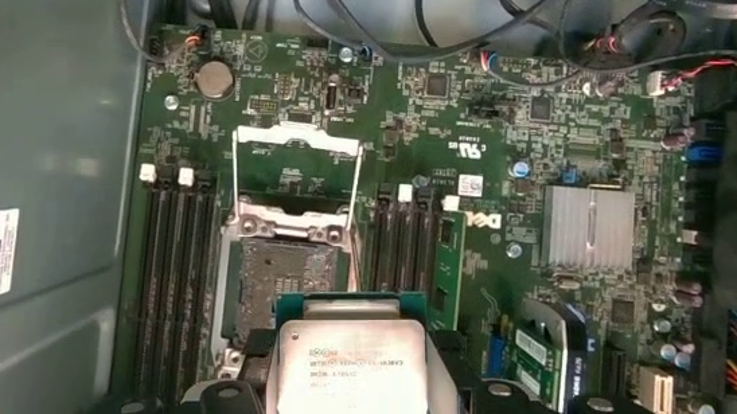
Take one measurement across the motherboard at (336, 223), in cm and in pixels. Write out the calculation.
Physical size ≈ 30.1 cm
Edges: (130, 211), (682, 245)
Size in pixels = √((682 - 130)² + (245 - 211)²) = 553 px
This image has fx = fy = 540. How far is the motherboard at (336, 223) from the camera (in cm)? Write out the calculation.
Depth = focal length · physical size / size in pixels = 540 · 30.1 / 553 = 29.4 cm
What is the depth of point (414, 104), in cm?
29.6
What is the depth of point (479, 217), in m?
0.290
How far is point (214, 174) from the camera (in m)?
0.294
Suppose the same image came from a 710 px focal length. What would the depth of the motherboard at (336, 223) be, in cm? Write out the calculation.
Depth = focal length · physical size / size in pixels = 710 · 30.1 / 553 = 38.6 cm
